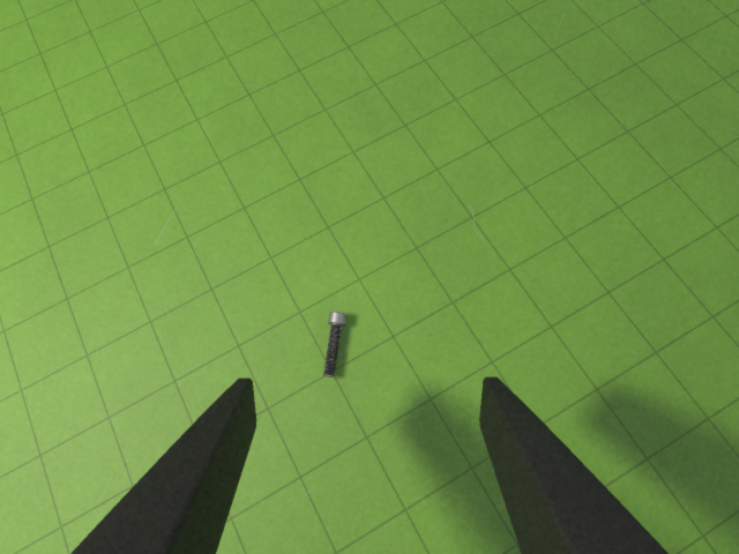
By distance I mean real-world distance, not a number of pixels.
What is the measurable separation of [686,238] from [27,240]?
302 mm

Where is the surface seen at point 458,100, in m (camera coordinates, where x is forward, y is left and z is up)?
(0.236, -0.045, 0.089)

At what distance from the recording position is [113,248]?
0.218 metres

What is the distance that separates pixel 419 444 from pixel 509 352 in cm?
5.2

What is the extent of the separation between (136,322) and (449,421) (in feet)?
0.462

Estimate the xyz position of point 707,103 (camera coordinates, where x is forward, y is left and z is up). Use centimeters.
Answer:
(22.8, -16.4, 8.5)

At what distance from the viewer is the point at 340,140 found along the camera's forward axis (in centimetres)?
23.2

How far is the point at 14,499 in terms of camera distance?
0.184 metres

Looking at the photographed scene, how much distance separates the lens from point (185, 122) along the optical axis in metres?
0.240

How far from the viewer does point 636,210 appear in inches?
8.30

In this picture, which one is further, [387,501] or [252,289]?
[252,289]

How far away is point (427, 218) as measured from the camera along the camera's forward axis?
21.5 centimetres

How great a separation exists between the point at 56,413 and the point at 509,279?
0.654 feet

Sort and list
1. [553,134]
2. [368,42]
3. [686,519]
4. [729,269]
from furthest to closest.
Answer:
[368,42] > [553,134] > [729,269] > [686,519]

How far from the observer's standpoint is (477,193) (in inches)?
8.58

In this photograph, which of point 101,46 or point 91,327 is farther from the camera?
point 101,46

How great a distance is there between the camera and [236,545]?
175 mm
